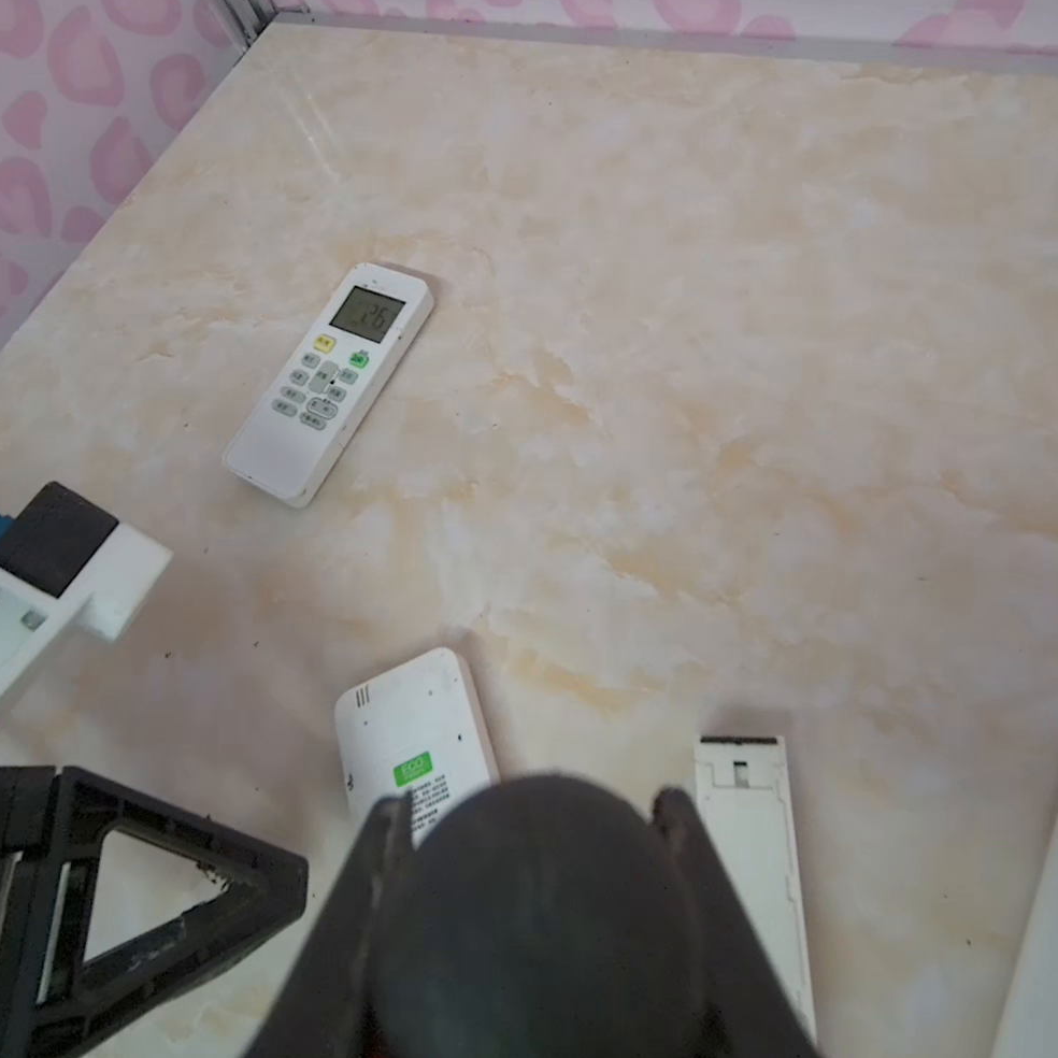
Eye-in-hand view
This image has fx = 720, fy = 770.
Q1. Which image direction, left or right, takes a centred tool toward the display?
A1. Left

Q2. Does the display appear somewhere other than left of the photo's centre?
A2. No

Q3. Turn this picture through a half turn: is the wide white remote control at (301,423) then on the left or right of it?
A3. Right

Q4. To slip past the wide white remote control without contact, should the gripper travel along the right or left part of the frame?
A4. Right

